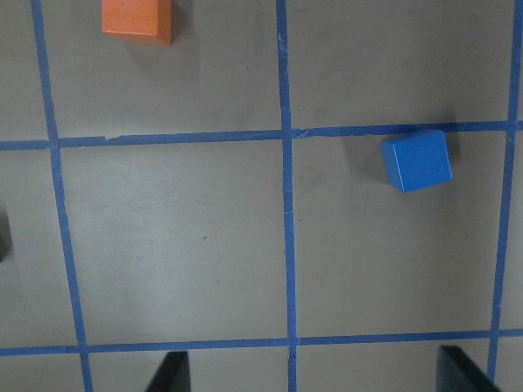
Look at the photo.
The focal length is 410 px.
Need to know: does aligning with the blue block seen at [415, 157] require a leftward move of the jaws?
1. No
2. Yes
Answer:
1. No
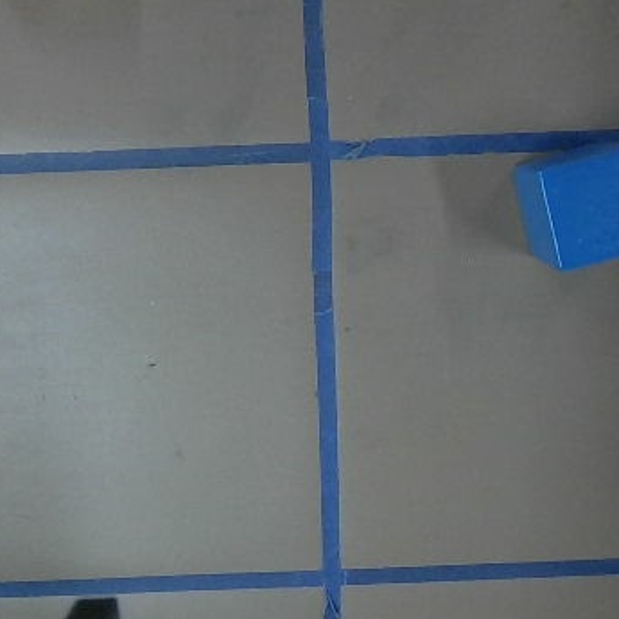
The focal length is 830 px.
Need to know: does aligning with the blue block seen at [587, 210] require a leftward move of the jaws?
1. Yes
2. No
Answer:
2. No
